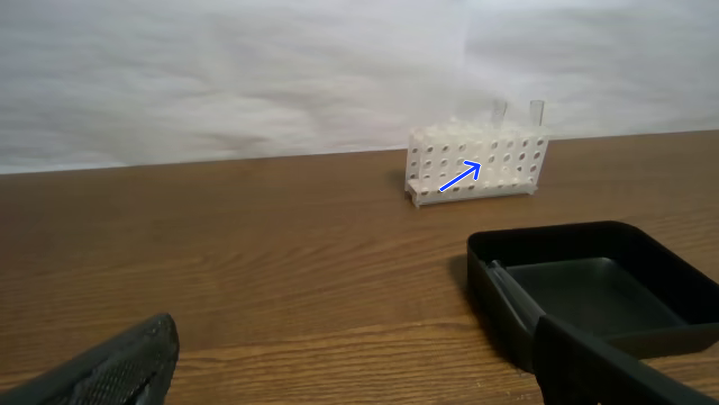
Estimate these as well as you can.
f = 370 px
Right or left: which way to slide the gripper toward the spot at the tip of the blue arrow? Right
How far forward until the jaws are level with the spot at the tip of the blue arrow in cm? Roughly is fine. 38 centimeters
